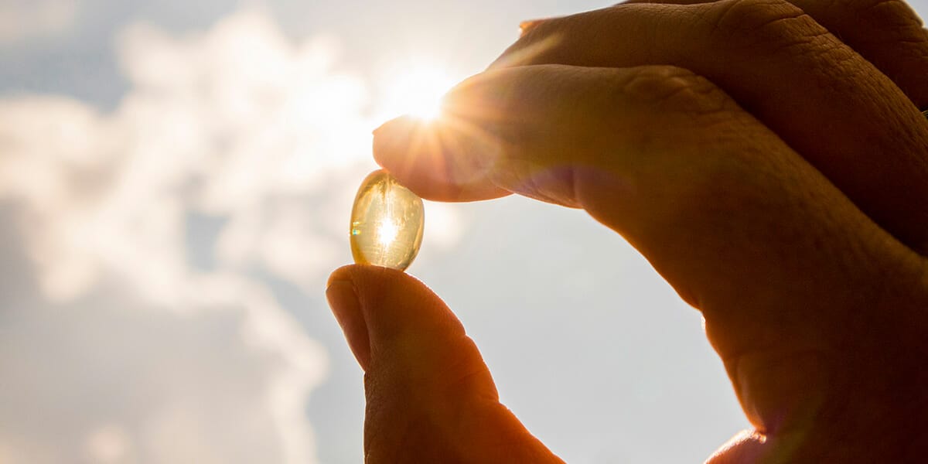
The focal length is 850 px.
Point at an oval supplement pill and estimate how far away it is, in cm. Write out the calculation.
Position in the image: (386, 223)
Edges: (382, 171), (389, 266)
Apparent span = √((389 - 382)² + (266 - 171)²) = 95 px
Actual span ≈ 1.4 cm
Depth = focal length · actual span / apparent span = 850 · 1.4 / 95 = 12.5 cm
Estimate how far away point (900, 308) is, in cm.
7.5
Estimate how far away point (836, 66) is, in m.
0.087
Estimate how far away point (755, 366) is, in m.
0.077
